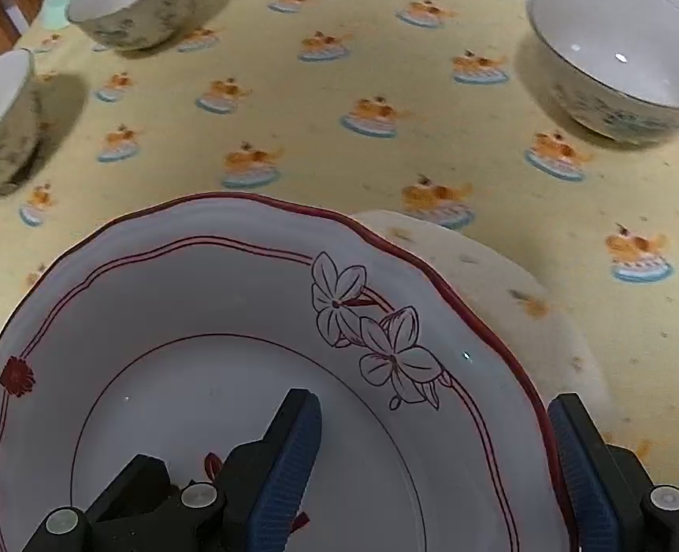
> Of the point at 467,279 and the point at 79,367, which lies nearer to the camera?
The point at 79,367.
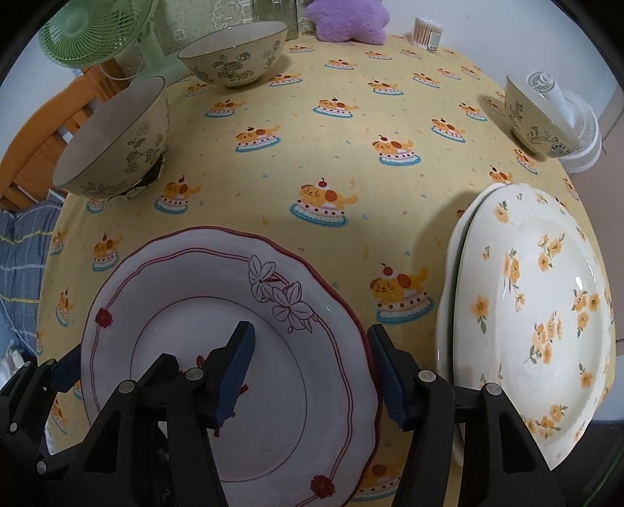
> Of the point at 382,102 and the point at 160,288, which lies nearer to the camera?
The point at 160,288.
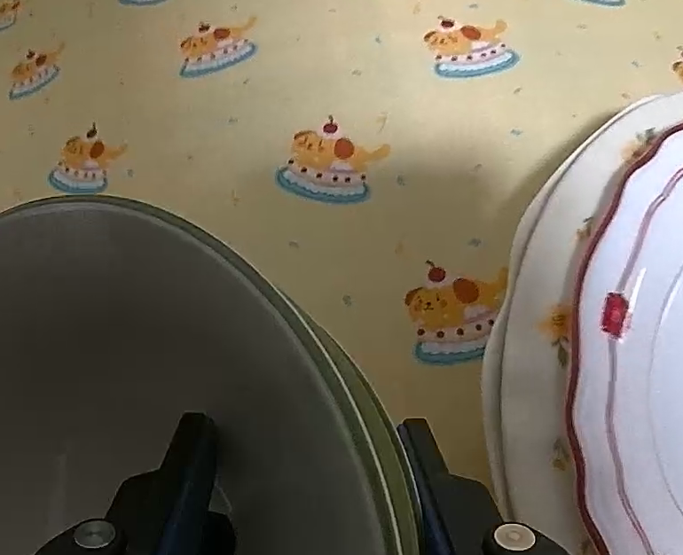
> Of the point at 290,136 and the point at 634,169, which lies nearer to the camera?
The point at 634,169.
